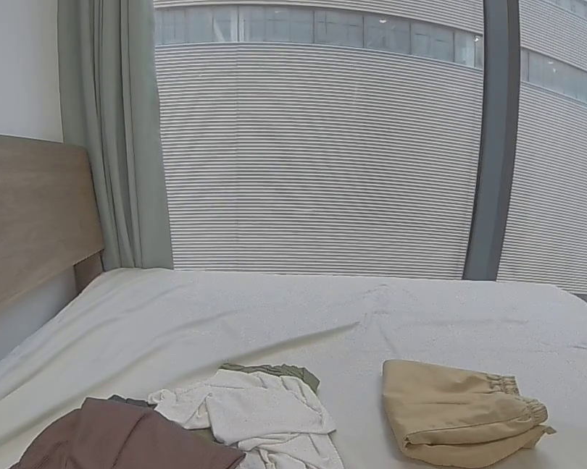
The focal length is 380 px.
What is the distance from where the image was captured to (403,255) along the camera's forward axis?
1653 millimetres

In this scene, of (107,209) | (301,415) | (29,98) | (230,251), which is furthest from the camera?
(230,251)

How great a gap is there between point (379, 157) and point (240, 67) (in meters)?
0.653

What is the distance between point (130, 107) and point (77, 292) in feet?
2.272

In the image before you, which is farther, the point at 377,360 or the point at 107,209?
the point at 107,209

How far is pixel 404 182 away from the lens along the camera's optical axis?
1617mm

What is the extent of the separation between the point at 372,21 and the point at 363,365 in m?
1.399

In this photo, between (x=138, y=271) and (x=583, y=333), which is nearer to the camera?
(x=583, y=333)

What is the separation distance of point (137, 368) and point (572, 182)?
6.320ft

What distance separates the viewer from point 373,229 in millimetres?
1618

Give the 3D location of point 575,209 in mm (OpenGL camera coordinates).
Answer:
(1321, 185, -1614)

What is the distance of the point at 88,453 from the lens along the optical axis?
333 millimetres

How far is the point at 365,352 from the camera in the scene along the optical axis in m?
0.779

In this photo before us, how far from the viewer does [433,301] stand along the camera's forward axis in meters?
1.194

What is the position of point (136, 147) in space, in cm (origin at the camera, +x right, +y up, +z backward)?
(-53.9, 32.8, -128.0)

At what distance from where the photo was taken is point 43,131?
1102mm

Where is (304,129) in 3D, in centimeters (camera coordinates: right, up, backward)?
(4.9, 42.0, -153.0)

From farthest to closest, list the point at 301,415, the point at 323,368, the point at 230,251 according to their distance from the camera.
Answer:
the point at 230,251 > the point at 323,368 > the point at 301,415

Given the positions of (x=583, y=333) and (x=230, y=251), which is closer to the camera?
(x=583, y=333)

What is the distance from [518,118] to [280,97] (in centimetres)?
97.7

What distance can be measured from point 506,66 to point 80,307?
1.810 meters

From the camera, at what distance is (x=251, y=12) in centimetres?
144.3

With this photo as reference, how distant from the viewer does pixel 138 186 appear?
4.303ft
